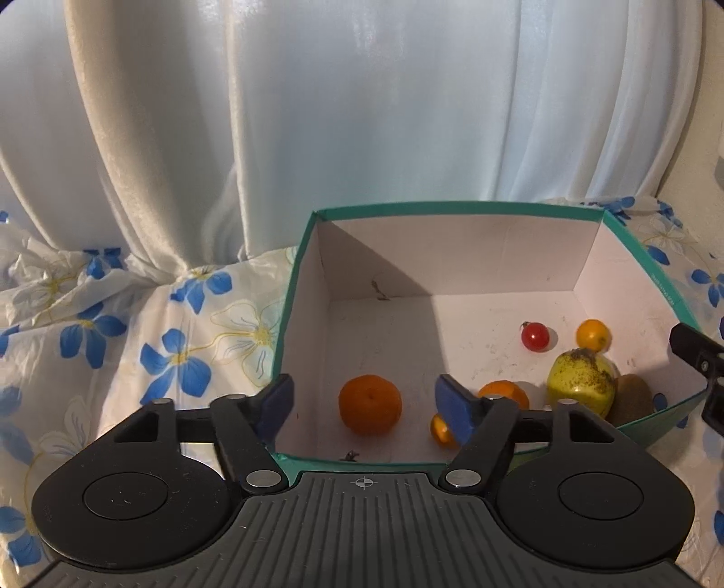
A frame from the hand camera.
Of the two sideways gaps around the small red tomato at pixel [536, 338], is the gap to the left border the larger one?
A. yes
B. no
A
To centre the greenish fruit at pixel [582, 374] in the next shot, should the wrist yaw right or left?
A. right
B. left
A
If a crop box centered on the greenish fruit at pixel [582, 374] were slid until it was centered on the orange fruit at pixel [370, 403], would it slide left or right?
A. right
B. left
B
